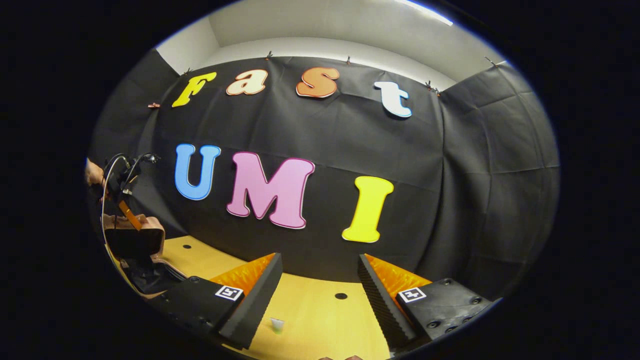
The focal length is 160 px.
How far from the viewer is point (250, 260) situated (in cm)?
65.2

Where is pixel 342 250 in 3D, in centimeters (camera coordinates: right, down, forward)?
(8.7, 31.2, 60.9)

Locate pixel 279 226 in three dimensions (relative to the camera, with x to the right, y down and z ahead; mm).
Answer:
(-170, 197, 614)

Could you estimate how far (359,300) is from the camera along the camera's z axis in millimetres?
479

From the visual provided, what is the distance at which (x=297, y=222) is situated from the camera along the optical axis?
60.8cm

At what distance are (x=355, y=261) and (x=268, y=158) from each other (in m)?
0.615

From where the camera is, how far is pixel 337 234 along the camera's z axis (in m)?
0.608

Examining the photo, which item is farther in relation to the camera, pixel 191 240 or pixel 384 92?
pixel 191 240

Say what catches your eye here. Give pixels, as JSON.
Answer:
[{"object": "small pale tube", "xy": [276, 324]}, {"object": "table", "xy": [320, 320]}, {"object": "suitcase", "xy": [137, 240]}]

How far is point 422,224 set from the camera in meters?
0.606

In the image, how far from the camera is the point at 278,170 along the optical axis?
2.005 ft

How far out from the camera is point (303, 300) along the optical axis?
1.522ft

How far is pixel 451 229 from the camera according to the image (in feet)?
1.754

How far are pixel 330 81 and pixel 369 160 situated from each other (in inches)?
18.37

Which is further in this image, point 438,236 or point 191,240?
point 191,240

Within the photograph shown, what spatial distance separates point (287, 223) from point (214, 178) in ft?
1.343

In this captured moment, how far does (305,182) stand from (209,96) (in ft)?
2.667
